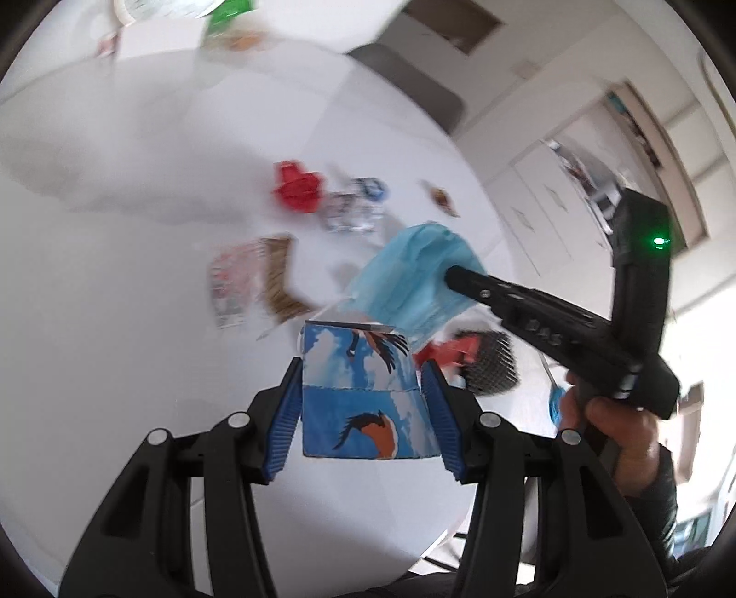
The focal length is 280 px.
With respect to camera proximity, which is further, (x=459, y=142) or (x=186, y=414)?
(x=459, y=142)

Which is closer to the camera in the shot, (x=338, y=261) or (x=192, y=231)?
(x=192, y=231)

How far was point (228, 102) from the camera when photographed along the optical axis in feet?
1.112

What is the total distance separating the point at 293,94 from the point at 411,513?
0.687 meters

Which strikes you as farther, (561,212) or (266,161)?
(561,212)

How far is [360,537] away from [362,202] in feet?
1.221

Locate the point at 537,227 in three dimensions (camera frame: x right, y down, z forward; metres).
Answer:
(1.262, -0.526, 1.711)

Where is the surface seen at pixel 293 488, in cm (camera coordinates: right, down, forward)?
(-6.1, 16.6, 20.3)

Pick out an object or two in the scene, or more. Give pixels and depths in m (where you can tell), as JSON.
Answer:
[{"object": "white table", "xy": [115, 299]}, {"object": "blue bird-print paper bag", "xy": [364, 400], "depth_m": 0.102}, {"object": "snack packet", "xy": [253, 281], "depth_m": 0.262}, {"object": "mask", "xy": [410, 281]}]

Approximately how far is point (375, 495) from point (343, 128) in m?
0.566

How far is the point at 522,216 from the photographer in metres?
1.759

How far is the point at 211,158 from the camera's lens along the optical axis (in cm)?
28.6

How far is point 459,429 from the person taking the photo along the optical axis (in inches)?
2.89

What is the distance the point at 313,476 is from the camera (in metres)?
0.217

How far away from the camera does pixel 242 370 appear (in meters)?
0.224

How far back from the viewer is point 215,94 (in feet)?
1.083

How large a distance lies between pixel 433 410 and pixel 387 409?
17 mm

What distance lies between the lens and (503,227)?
189.5 centimetres
